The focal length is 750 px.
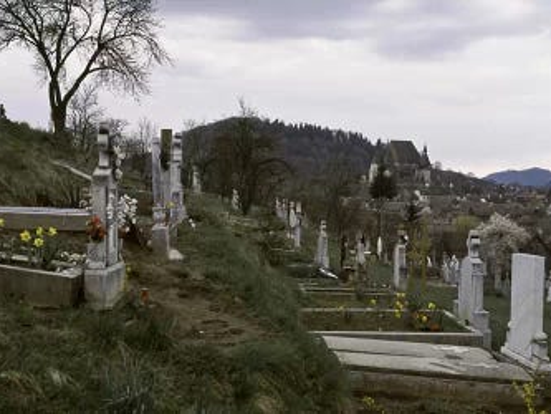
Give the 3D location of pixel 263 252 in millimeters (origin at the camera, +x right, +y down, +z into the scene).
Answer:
(-304, 1184, 19592)

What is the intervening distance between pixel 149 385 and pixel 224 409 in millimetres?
474

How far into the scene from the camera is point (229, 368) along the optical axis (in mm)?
5525

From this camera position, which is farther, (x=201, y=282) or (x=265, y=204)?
(x=265, y=204)

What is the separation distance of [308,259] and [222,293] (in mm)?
13468

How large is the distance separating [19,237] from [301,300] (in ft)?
16.8

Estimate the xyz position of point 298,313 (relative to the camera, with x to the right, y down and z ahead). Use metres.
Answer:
(0.30, 1.40, 9.91)

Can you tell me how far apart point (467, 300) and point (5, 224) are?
7148 millimetres

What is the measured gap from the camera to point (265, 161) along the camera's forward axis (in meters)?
31.9

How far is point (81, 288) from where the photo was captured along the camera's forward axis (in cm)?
699

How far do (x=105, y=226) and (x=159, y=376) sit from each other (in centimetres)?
280

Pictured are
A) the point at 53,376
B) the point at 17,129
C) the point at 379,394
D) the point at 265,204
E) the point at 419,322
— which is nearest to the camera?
the point at 53,376

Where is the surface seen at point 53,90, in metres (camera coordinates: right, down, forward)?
(-7.93, -4.17, 26.84)

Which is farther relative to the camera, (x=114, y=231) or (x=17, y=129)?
(x=17, y=129)

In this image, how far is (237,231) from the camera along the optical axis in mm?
20383

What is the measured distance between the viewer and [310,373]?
6.36 meters

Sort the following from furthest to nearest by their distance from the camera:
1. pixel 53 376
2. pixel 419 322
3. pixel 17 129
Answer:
pixel 17 129 → pixel 419 322 → pixel 53 376

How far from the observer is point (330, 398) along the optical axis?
20.4 ft

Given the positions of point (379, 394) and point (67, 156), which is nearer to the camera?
point (379, 394)

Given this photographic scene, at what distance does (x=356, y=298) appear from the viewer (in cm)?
1426

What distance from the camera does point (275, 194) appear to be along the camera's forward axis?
47783mm

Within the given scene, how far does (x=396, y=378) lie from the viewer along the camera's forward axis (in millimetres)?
7748

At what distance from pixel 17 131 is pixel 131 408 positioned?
18.0m
